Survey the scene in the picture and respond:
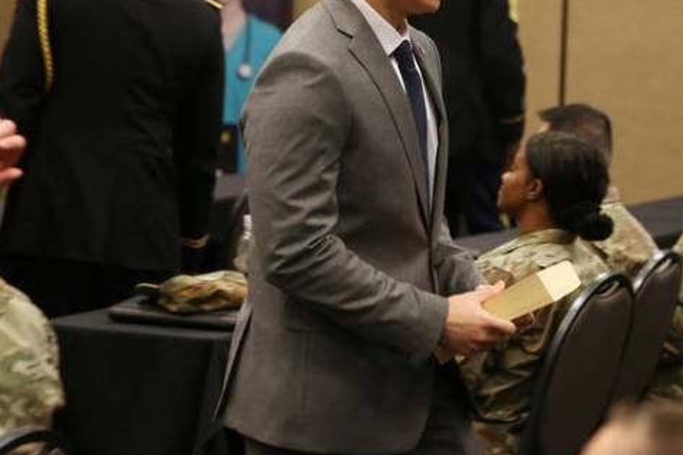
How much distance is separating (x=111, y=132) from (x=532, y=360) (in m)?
1.29

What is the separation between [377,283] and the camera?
2627 millimetres

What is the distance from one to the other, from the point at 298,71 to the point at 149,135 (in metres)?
1.77

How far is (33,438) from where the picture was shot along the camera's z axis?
2121mm

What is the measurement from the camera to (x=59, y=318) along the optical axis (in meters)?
3.97

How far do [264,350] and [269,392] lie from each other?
0.23 ft

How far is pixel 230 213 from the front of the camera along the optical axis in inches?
251

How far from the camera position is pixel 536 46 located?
8754mm

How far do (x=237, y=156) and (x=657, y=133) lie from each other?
2.09 metres

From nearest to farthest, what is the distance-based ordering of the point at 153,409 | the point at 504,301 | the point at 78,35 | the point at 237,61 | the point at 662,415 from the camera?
the point at 662,415 < the point at 504,301 < the point at 153,409 < the point at 78,35 < the point at 237,61

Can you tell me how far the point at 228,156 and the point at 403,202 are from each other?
5606mm

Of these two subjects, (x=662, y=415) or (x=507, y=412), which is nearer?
(x=662, y=415)

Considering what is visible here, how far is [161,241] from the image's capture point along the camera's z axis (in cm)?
440

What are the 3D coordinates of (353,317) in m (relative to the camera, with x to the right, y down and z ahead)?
(0.02, 0.14, 2.63)

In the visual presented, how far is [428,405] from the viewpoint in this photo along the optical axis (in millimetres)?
2795

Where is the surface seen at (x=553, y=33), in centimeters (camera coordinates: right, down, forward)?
(107, -98, 872)

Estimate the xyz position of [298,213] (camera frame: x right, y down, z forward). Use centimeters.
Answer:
(-6, -2, 259)

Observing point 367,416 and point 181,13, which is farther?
point 181,13

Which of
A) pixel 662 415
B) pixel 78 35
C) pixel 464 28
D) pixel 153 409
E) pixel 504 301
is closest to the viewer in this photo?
pixel 662 415

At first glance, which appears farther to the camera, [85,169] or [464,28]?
[464,28]

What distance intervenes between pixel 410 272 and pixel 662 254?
1.31 m

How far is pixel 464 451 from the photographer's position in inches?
113

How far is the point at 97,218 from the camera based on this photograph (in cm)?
429
